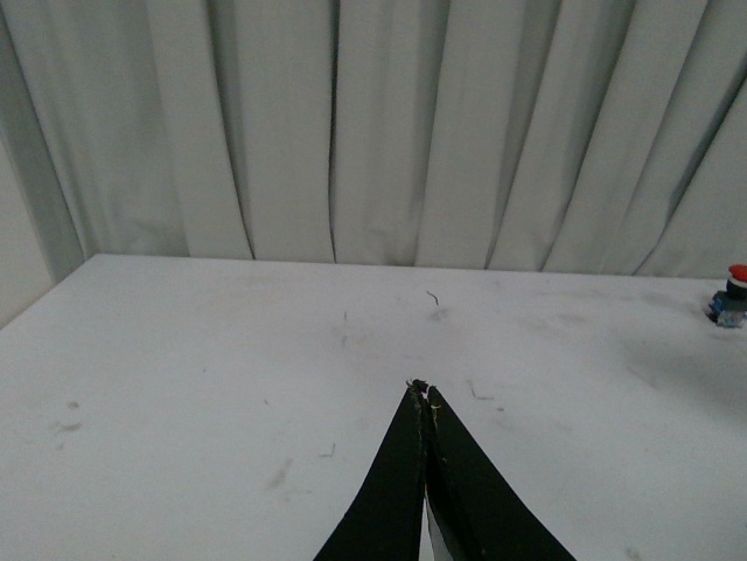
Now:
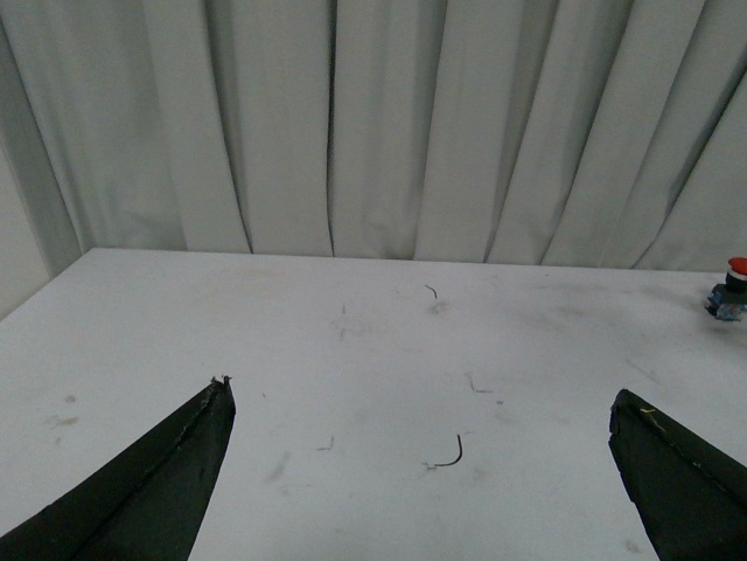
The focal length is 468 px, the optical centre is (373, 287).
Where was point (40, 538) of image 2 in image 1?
on the gripper
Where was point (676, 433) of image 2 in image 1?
on the gripper
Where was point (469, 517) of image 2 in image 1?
hidden
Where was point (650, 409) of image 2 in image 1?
on the gripper
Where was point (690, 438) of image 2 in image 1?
on the gripper
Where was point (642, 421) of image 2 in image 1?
on the gripper
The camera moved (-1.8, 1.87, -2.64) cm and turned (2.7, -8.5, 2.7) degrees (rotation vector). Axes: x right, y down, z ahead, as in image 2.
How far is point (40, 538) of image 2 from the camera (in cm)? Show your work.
Match in image 1: it moves with the camera, so can't triangulate
Depth ≈ 5.9 cm
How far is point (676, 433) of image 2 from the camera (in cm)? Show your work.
Match in image 1: it moves with the camera, so can't triangulate
Depth ≈ 8.4 cm
